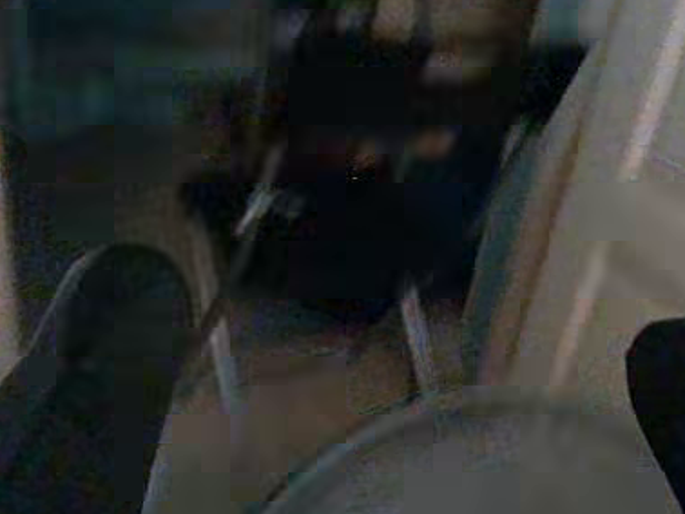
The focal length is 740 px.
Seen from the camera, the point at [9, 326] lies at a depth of 846 millimeters.
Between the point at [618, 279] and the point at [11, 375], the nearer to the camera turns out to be the point at [11, 375].
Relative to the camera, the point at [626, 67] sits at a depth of 928 millimeters.
